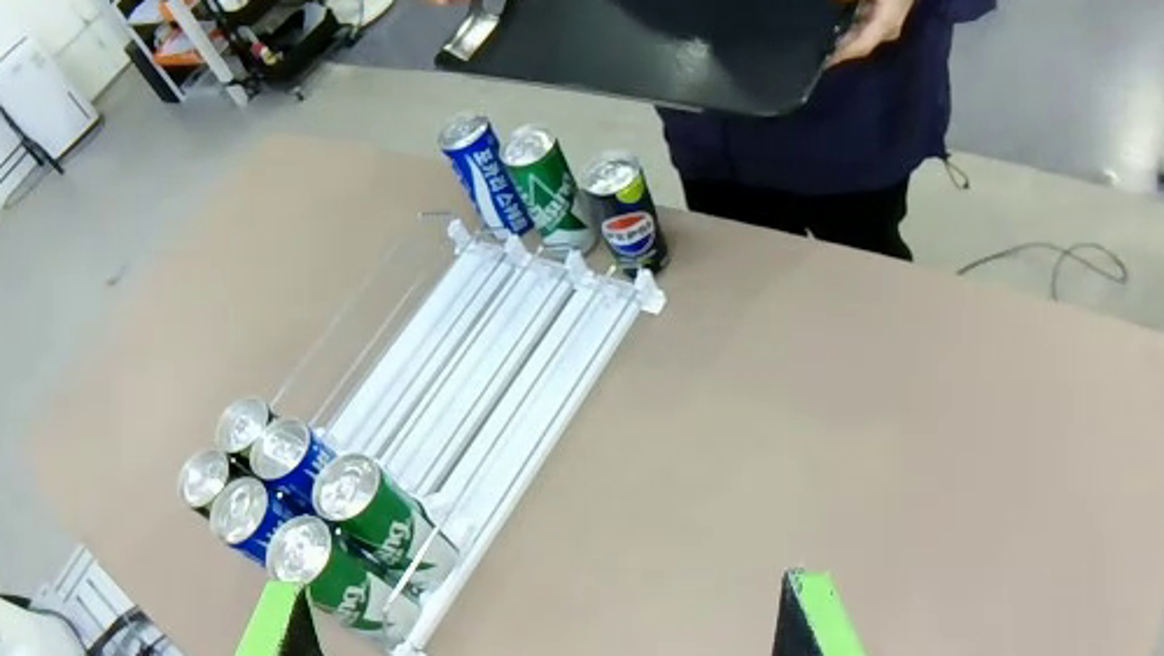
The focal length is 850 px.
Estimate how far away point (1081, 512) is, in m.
0.509
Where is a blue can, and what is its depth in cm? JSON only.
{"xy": [467, 141], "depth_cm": 76.2}
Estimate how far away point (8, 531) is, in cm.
213.8
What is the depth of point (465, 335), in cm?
78.7
